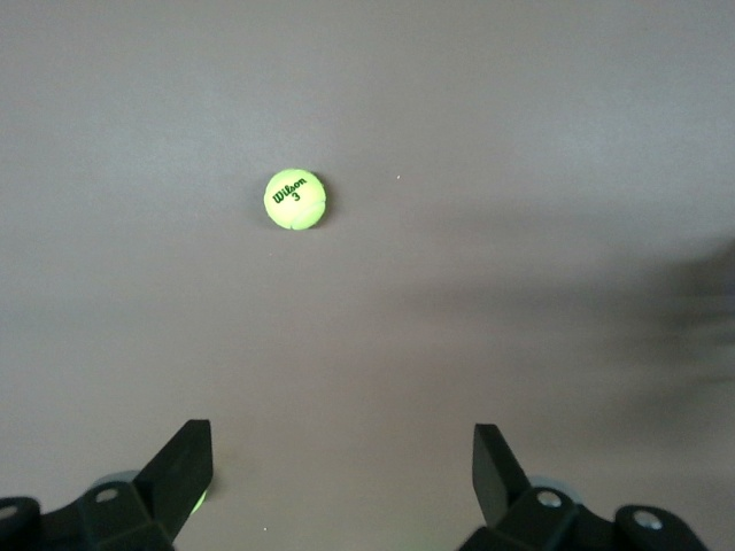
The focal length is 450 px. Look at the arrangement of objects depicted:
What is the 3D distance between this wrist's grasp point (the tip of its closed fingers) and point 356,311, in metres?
0.405

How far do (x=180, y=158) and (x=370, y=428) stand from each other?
0.421 meters

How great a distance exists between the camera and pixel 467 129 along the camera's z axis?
0.521 meters

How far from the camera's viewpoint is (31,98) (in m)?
0.511

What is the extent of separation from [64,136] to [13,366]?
313 millimetres

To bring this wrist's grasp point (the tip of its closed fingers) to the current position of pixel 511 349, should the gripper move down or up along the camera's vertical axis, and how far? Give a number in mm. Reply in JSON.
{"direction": "down", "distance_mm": 28}

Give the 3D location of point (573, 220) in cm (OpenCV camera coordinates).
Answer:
(24.9, -7.3, 54.5)

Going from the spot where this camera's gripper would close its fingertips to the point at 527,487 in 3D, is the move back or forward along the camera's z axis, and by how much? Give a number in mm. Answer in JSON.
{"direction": "back", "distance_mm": 49}

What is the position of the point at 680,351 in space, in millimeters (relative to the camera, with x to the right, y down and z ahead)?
(409, 94, 583)

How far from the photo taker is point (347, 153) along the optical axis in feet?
1.727

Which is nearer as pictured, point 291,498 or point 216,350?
point 216,350

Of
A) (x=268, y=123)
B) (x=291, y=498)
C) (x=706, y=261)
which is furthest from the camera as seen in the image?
(x=291, y=498)

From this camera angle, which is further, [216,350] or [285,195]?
[216,350]

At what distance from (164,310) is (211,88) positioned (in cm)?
27.8

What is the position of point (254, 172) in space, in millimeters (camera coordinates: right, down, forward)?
(-139, -129, 531)

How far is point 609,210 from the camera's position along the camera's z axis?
542mm

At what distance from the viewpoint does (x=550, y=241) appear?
55.0cm

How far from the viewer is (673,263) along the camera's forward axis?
1.828ft

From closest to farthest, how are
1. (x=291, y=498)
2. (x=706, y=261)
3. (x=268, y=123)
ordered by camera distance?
(x=268, y=123)
(x=706, y=261)
(x=291, y=498)

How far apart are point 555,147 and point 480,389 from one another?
1.048 ft

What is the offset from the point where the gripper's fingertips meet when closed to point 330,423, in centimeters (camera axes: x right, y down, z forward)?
(-4.5, 13.1, 43.8)

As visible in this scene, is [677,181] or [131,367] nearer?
[677,181]

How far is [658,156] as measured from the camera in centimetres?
52.9

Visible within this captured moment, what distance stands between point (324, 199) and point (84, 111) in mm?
301

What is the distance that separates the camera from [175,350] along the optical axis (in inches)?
22.81

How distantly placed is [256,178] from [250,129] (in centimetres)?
5.7

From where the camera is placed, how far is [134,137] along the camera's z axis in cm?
52.1
